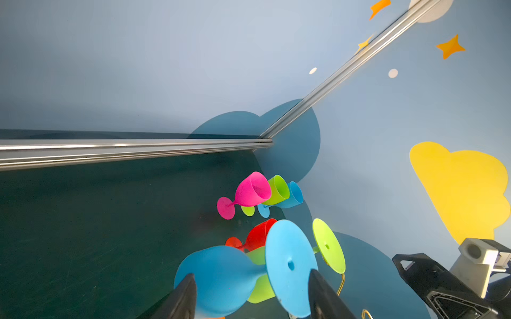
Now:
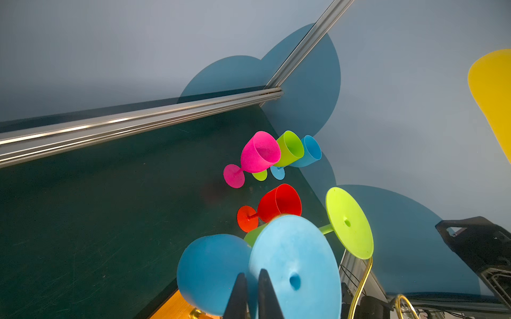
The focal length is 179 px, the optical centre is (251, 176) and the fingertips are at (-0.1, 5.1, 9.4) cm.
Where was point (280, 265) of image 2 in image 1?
[281, 254]
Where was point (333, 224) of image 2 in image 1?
[319, 245]
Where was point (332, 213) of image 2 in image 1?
[317, 238]
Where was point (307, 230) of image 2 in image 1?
[300, 233]
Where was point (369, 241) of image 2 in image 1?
[342, 262]
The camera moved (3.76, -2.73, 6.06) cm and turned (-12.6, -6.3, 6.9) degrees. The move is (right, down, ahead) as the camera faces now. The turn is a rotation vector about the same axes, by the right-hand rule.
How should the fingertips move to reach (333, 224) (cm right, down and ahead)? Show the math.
Same point in image 1: (319, 245)
Lens distortion: small, but non-square pixels can throw off triangulation
Depth by eye ≈ 17.6 cm
Right of the camera ≈ 8.1 cm
Down from the camera ≈ 4.3 cm
Offset = (right, down, depth) − fingertips = (8.1, 4.3, 17.6) − (-0.1, 5.1, 9.4) = (8.2, -0.8, 8.2) cm
Is that point where the fingertips would close? no
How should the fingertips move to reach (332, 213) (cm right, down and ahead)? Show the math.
Same point in image 1: (317, 238)
Lens distortion: small, but non-square pixels can throw off triangulation
Depth by eye ≈ 18.5 cm
Right of the camera ≈ 8.3 cm
Down from the camera ≈ 3.5 cm
Offset = (right, down, depth) − fingertips = (8.3, 3.5, 18.5) − (-0.1, 5.1, 9.4) = (8.4, -1.6, 9.1) cm
Is that point where the fingertips would close? no
